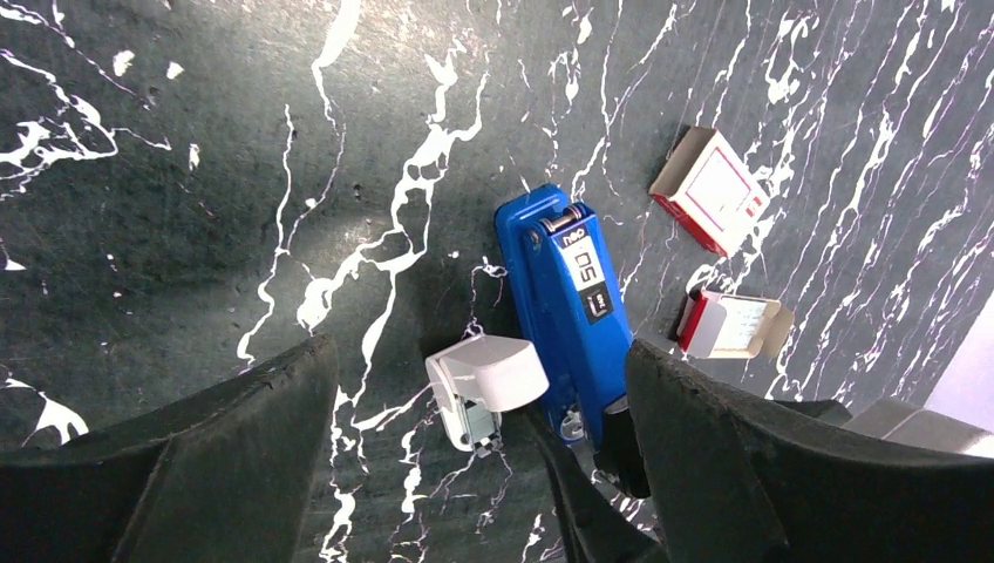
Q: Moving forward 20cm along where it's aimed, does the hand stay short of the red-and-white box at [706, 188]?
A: no
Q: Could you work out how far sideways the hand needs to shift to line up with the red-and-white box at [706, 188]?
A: right by 10.7cm
